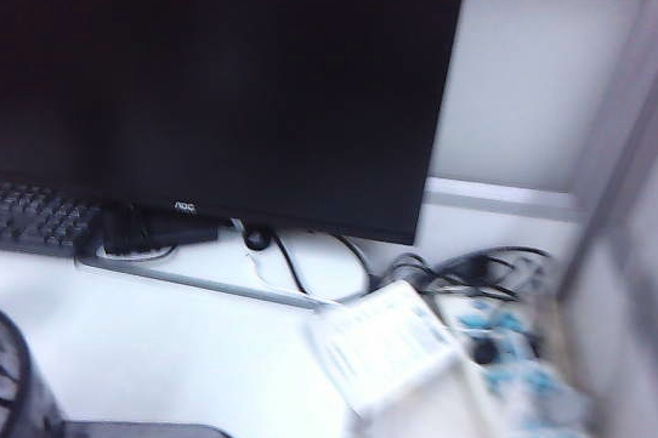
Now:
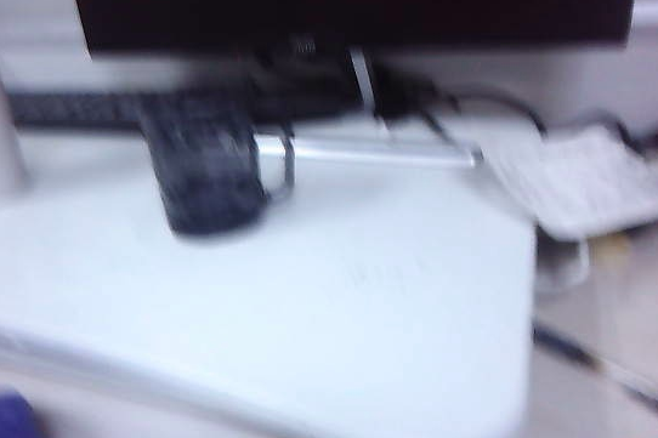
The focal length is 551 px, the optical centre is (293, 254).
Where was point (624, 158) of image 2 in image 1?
[418, 311]
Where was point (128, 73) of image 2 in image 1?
hidden
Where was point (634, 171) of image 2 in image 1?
[424, 325]
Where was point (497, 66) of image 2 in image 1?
hidden
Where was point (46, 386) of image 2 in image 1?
out of view
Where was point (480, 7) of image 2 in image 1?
[322, 206]
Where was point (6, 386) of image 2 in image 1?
out of view
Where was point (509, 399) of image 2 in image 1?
out of view
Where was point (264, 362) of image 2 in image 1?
out of view
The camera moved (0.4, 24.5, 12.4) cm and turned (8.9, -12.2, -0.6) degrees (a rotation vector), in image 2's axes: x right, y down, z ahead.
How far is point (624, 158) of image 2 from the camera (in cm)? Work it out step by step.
Same point in image 1: (418, 311)
Lens distortion: small
Without the rotation = (418, 311) rotated by (-8.9, 12.2, 0.6) degrees = (555, 410)
Parallax in y = 410 - 158 = 252 px
Pixels from centre = 410 - 254 = 156 px
Depth = (focal length * move down - pixels from centre * move ahead) / parallax = (551 * 24.5 - 156 * 12.4) / 252 = (13499.5 - 1934.4) / 252 = 11565.1 / 252 = 45.9 cm
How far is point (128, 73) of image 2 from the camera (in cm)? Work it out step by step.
Same point in image 1: hidden, so can't triangulate
Depth by eye ≈ 75.3 cm
